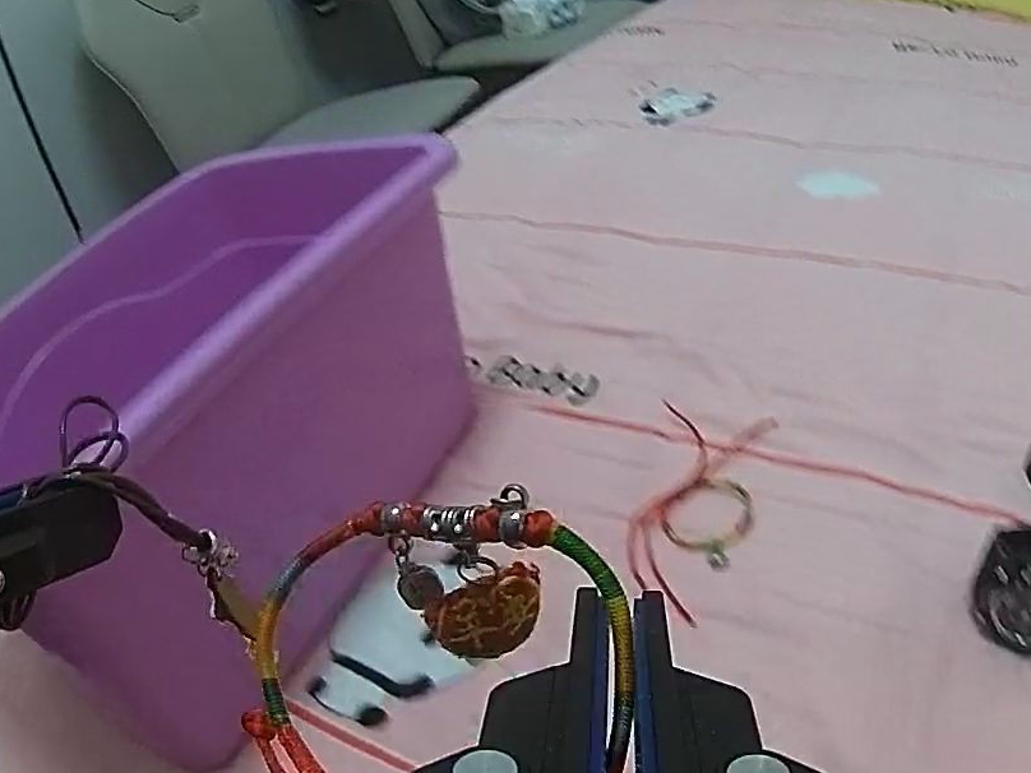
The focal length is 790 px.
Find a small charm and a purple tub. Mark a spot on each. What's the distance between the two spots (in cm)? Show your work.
Small charm: pixel (484, 619), depth ≈ 13.3 cm
Purple tub: pixel (264, 325), depth ≈ 29.5 cm
Gap in the image plane ≈ 14.3 cm
Depth gap = 29.5 − 13.3 = 16.2 cm
Total distance = √(gap in the image plane² + depth gap²) = √(14.3² + 16.2²) = 21.6 cm
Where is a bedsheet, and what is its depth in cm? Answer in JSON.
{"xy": [753, 211], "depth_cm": 68.4}
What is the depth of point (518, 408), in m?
0.51
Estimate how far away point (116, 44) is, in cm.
95.6
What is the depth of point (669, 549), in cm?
40.7
